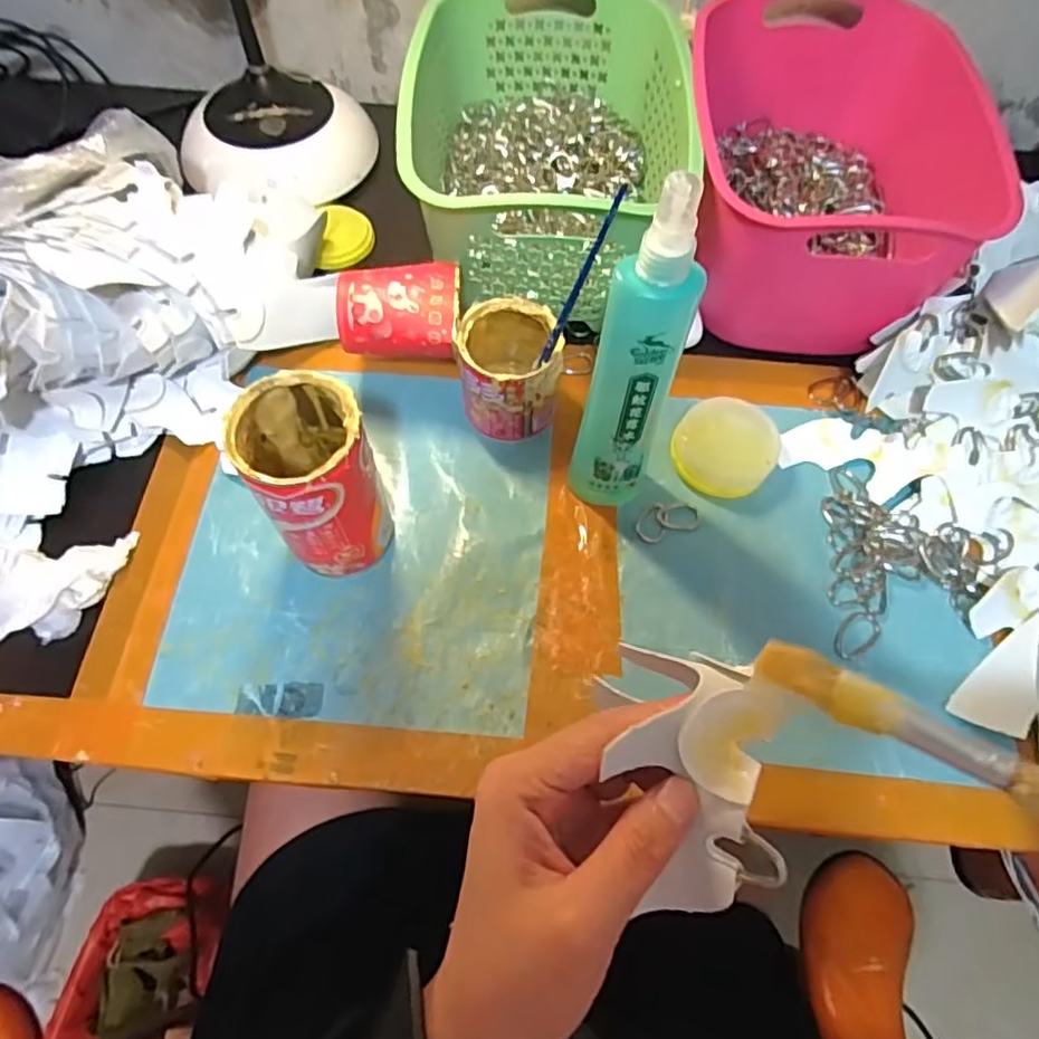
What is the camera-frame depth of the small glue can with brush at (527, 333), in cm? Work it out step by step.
Edges: (619, 187), (534, 436)
True size parallel to the image plane ≈ 16.1 cm
Size in the image = √((619 - 534)² + (436 - 187)²) = 263 px
Focal length ≈ 670 px
Depth = focal length · true size / size in the image = 670 · 16.1 / 263 = 41.0 cm
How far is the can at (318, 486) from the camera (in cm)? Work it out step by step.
Edges: (277, 372), (339, 576)
True size parallel to the image plane ≈ 12.0 cm
Size in the image = √((339 - 277)² + (576 - 372)²) = 213 px
Depth = focal length · true size / size in the image = 670 · 12.0 / 213 = 37.7 cm
